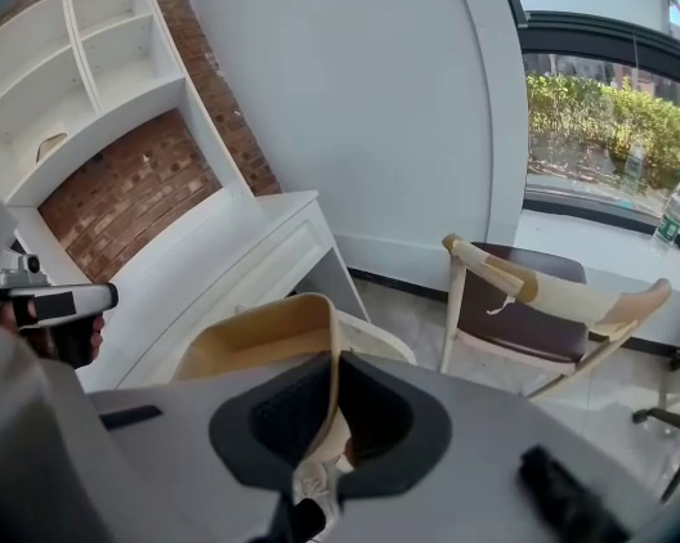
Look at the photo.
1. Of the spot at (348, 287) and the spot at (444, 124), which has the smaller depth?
spot at (444, 124)
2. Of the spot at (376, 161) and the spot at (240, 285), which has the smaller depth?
spot at (240, 285)
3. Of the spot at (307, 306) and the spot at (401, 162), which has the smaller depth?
spot at (307, 306)
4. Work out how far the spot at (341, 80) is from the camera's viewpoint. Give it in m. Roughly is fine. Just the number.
0.45
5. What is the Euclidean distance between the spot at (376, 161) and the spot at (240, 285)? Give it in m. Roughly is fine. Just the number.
0.60
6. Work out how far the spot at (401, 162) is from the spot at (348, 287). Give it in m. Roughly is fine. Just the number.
0.47
